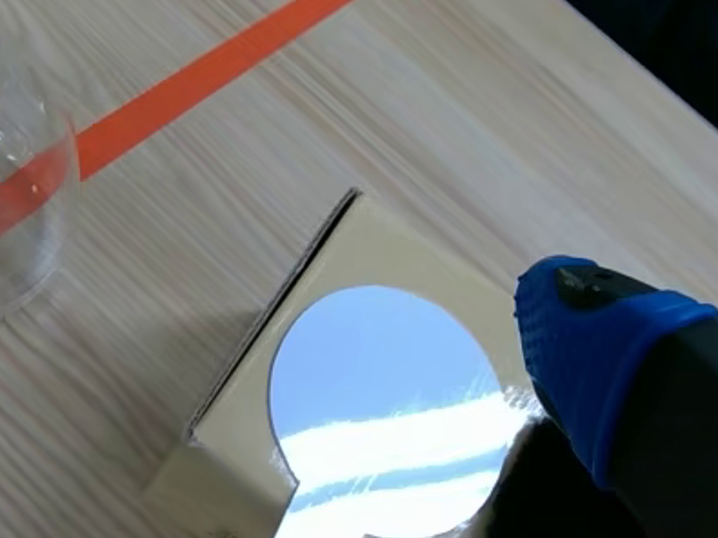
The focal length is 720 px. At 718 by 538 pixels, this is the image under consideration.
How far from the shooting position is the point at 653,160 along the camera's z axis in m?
0.455

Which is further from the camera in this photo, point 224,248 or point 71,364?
point 224,248

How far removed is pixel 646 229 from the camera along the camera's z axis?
42.5cm

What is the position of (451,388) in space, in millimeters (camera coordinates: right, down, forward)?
(26, 34, 204)

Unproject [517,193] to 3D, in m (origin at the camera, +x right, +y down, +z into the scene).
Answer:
(0.087, -0.042, 0.399)

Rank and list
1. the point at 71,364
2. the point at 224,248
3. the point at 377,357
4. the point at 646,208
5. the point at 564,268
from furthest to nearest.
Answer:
the point at 646,208 → the point at 224,248 → the point at 71,364 → the point at 377,357 → the point at 564,268

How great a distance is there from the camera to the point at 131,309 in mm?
290

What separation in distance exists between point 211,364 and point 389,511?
0.433 ft

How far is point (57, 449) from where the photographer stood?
0.256 metres

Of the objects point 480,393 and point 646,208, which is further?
point 646,208

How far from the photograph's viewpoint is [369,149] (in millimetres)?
374

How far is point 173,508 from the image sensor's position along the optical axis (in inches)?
9.43

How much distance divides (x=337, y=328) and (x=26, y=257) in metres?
0.125

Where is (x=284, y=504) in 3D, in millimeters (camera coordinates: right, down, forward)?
(-19, 58, 176)

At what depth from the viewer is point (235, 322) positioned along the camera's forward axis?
30.4cm

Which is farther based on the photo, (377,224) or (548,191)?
(548,191)

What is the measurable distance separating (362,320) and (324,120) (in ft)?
0.626

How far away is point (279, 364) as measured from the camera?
7.50 inches

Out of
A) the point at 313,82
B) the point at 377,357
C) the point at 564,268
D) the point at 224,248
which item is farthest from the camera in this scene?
the point at 313,82

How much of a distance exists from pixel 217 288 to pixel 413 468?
0.483 feet

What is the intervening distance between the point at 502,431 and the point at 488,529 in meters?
0.028

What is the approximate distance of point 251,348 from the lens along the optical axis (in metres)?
0.193

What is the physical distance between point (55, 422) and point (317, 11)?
0.267m
